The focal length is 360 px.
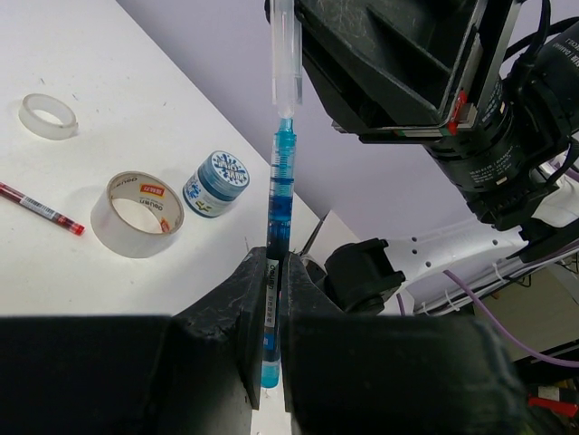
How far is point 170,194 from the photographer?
0.411 m

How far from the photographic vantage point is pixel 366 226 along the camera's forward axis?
0.738 metres

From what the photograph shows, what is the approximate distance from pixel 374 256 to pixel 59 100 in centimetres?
41.1

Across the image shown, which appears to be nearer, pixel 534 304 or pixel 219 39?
pixel 219 39

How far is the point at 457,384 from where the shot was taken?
0.031 meters

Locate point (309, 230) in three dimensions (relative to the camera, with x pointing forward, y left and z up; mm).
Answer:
(667, -38, -19)

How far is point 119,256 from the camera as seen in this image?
14.46 inches

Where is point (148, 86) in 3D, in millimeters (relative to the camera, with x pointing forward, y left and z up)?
(577, 230, 219)

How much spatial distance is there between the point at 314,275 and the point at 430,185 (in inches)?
11.55

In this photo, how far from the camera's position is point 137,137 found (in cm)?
49.0

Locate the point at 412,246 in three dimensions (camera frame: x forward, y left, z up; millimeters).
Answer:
(437, -151, -31)

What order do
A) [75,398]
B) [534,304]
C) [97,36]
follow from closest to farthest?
1. [75,398]
2. [97,36]
3. [534,304]

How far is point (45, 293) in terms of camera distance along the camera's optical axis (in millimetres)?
300

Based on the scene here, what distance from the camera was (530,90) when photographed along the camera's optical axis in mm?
213

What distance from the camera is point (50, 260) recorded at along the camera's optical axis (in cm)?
31.8

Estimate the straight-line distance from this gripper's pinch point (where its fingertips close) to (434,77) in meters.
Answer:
0.106

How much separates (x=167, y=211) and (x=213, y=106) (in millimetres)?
336

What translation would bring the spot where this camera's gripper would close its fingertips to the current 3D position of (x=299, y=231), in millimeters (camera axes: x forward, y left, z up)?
(489, -25, -3)

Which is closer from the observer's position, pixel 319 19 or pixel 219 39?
pixel 319 19

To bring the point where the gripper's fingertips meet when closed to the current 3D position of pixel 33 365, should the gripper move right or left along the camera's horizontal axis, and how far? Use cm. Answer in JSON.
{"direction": "left", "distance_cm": 1.7}

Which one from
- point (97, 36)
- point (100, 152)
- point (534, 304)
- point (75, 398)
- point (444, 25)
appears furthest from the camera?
point (534, 304)

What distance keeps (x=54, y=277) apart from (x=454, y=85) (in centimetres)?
34.0

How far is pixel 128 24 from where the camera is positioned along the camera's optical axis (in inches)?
25.34

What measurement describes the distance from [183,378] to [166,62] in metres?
0.721

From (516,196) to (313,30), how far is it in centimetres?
21.2

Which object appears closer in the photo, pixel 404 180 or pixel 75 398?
pixel 75 398

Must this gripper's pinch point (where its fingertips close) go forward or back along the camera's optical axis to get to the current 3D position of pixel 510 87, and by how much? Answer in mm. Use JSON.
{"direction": "forward", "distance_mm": 69}
